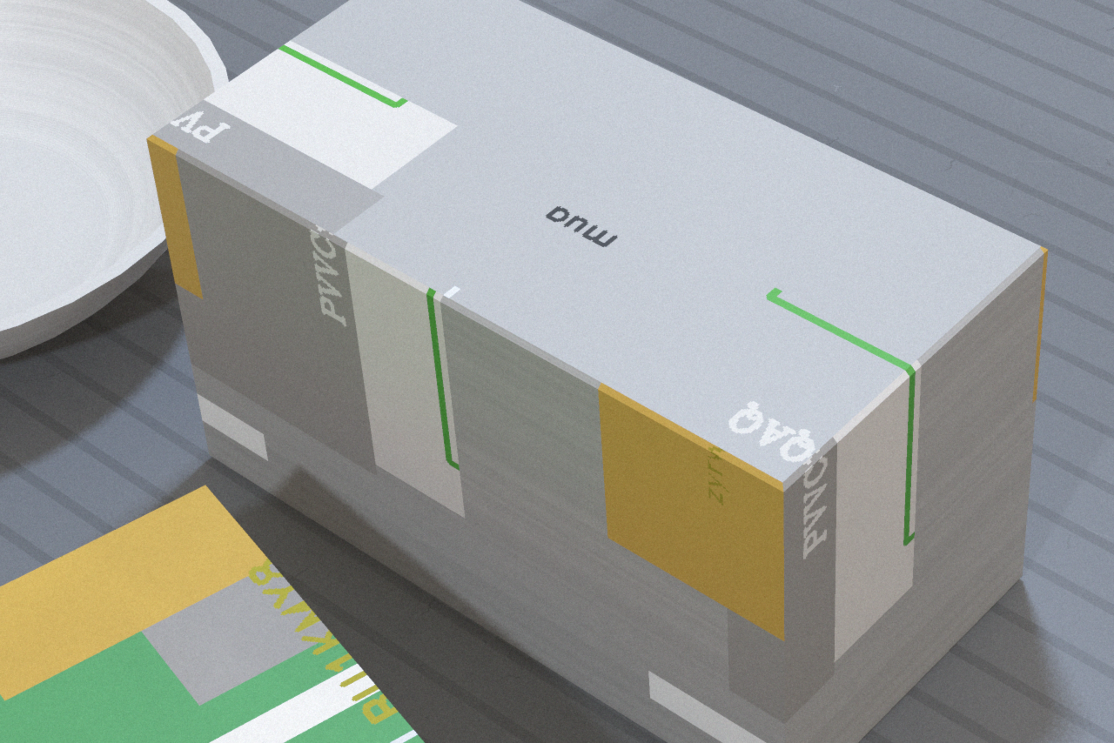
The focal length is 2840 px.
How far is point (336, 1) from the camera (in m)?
0.62
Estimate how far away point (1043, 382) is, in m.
0.52
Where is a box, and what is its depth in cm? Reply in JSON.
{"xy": [609, 362], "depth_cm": 41.8}
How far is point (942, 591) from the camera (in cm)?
45.7
